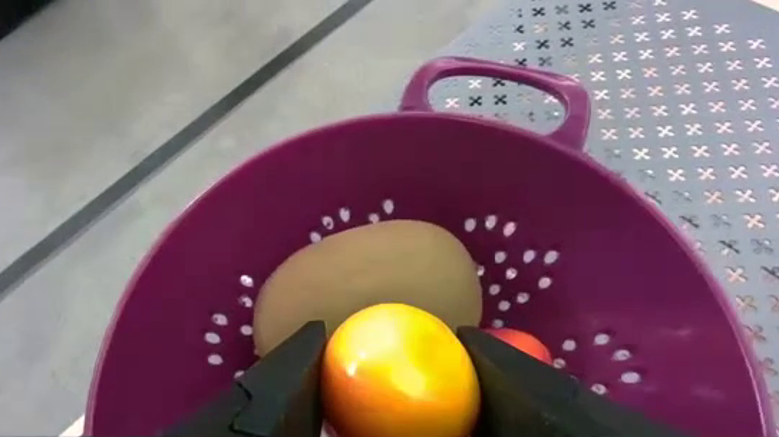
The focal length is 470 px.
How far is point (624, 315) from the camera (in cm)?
12.6
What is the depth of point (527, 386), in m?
0.074
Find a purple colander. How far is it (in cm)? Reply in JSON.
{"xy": [174, 287], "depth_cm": 13.5}
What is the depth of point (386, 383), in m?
0.073
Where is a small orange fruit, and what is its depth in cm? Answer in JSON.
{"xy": [399, 386], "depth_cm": 7.3}
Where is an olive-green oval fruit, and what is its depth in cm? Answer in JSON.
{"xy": [367, 280], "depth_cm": 12.9}
